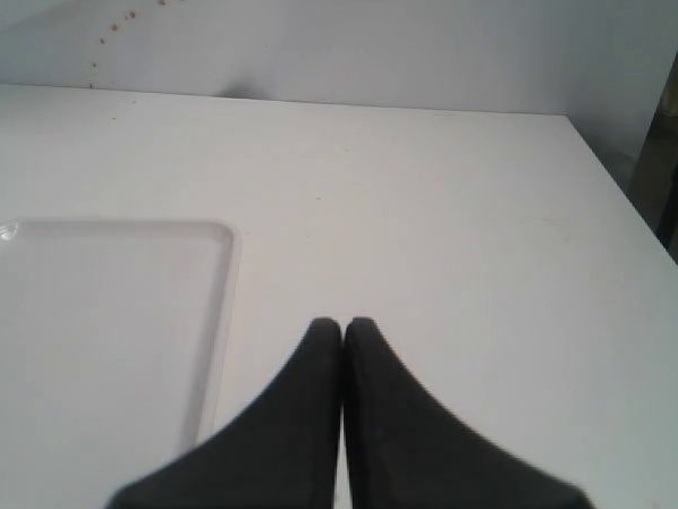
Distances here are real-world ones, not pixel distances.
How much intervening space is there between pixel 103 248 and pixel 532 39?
1.745 ft

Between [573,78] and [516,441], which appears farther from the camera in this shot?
[573,78]

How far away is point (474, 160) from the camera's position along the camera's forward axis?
612 mm

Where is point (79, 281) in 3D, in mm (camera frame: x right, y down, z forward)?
(-190, 20, 413)

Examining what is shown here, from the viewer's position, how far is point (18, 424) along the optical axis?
0.313 meters

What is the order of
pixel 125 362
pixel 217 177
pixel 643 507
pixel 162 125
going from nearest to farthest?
pixel 643 507 → pixel 125 362 → pixel 217 177 → pixel 162 125

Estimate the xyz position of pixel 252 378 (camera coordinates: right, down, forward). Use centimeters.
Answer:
(-5.4, 7.6, 34.9)

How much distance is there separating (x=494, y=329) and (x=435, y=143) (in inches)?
12.03

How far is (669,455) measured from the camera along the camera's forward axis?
1.054ft

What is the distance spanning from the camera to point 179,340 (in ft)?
1.215

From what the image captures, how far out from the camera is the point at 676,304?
1.407 ft

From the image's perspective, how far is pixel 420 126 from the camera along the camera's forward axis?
26.77 inches

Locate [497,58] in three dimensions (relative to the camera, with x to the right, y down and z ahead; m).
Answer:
(0.193, -0.239, 0.678)

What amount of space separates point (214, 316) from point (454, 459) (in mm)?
339

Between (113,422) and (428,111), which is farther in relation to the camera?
(428,111)

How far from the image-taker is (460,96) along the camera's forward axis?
713mm

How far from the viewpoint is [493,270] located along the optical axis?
451mm

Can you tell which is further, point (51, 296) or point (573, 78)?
point (573, 78)

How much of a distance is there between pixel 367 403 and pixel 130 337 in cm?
32.2

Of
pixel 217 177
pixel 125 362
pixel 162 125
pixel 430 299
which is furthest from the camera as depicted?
pixel 162 125

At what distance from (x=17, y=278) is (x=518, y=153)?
0.507 meters

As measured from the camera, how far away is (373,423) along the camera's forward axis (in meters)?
0.077

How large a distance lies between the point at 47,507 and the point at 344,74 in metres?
0.569
